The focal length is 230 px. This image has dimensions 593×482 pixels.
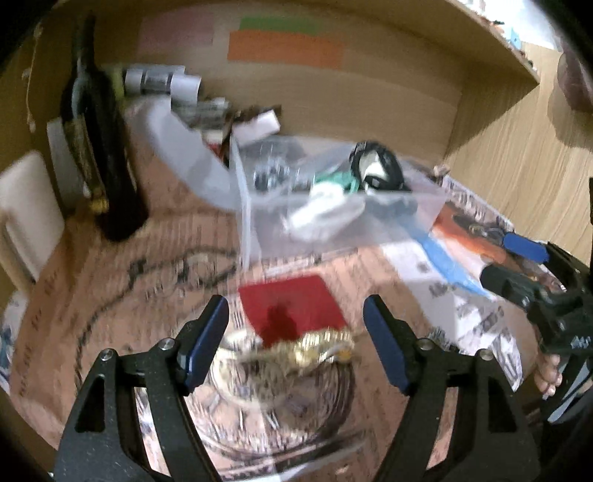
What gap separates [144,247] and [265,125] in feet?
0.81

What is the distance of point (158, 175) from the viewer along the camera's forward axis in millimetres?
219

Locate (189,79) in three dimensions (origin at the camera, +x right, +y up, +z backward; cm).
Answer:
(-13.3, 20.0, -20.8)

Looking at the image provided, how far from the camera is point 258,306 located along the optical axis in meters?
0.17

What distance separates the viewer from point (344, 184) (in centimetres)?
24.9

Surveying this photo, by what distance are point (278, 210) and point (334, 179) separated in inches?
4.29

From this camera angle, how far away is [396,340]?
0.245 feet

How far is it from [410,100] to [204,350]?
0.53m

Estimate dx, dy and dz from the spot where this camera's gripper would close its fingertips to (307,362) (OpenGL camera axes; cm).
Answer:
(0.7, -4.4, 0.0)

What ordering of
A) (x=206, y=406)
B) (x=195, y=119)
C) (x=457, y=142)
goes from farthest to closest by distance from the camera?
1. (x=457, y=142)
2. (x=195, y=119)
3. (x=206, y=406)

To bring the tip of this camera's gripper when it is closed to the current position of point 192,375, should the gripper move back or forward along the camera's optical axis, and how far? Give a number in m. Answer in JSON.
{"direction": "back", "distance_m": 0.069}

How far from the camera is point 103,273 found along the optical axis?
0.17 meters

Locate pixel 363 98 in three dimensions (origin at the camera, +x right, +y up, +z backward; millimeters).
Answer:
(131, 276, -369)

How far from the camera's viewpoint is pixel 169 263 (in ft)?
0.65

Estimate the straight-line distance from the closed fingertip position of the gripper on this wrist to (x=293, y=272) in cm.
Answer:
8.2

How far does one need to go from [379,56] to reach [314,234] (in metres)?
0.39

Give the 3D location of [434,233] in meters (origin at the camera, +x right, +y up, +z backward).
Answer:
(0.208, 0.010, -0.298)

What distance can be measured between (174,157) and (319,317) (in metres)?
0.25

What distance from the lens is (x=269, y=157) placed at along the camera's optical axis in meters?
0.32

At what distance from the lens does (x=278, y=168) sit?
0.682ft

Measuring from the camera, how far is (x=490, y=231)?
1.101ft

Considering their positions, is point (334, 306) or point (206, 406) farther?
point (334, 306)

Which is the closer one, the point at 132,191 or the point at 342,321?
the point at 342,321

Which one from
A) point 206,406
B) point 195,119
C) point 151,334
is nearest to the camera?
point 206,406

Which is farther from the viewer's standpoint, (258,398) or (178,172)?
(178,172)

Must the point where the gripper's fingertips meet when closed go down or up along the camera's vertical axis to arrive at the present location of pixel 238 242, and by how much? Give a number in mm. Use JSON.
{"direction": "up", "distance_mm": 32}

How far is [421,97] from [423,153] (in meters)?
0.14
